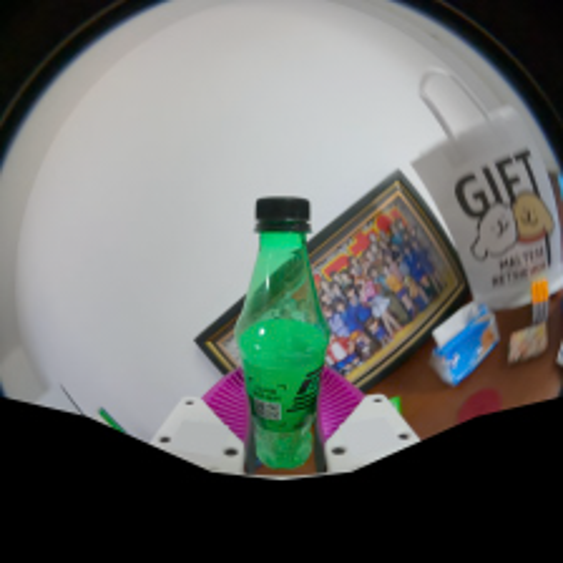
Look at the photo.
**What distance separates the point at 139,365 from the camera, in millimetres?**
around 554 millimetres

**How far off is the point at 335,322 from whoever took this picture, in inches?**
around 17.8 inches

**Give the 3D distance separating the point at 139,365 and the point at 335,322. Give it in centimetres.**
around 60.7 centimetres

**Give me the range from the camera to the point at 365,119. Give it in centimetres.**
around 43.4 centimetres

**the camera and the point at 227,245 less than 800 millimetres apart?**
yes

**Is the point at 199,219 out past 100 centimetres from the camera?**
no

